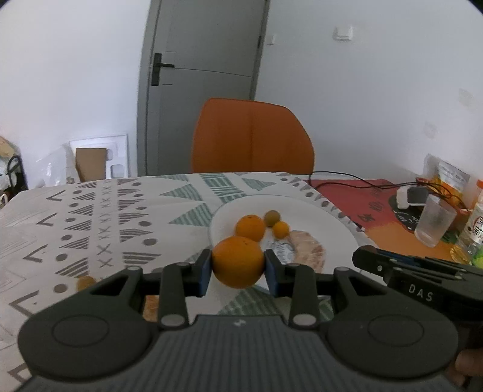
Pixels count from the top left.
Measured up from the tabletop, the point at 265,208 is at 3 centimetres.
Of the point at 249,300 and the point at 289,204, the point at 289,204 is higher.
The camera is 20 centimetres above the tabletop.
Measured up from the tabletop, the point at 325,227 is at 3 centimetres.
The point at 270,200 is 3 centimetres above the tabletop.
